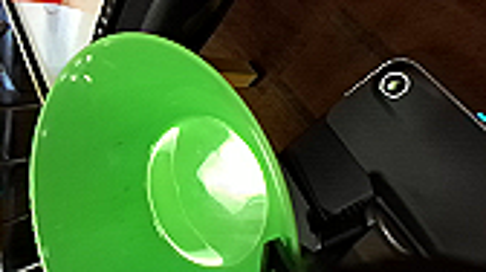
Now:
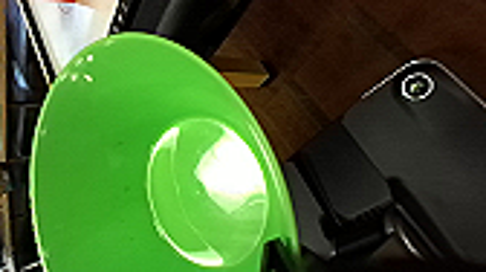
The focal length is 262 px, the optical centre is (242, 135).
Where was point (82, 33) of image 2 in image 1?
[68, 34]
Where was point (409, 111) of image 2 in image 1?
[388, 108]
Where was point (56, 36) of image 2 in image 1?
[42, 36]
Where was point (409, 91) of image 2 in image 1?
[387, 88]
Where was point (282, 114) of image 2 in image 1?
[270, 113]
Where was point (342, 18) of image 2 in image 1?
[327, 19]
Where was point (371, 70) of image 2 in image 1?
[355, 70]
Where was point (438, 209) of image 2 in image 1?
[416, 201]
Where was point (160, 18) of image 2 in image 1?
[143, 19]
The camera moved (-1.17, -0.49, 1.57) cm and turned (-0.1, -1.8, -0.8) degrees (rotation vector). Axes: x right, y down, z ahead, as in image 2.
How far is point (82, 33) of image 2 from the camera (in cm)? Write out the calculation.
In image 1: (68, 34)
Lens distortion: small
Corrected for the turn = (68, 34) rotated by (0.1, 1.8, 0.8) degrees = (81, 33)
Disparity in x = 81 - 82 = -1 px, too small to triangulate
Estimated depth ≈ 44.6 cm
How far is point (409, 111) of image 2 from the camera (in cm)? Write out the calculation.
In image 1: (388, 108)
Lens distortion: small
Corrected for the turn = (388, 108) rotated by (0.1, 1.8, 0.8) degrees = (399, 109)
Disparity in x = 399 - 409 = -10 px
Pixels from centre = 399 - 242 = 157 px
Depth = (focal length × move right - pixels from centre × move ahead) / disparity = (262 × (-1.17) - 157 × 1.57) / (-10) = (-306.54 - 246.49) / (-10) = -553.03 / (-10) = 55.3 cm
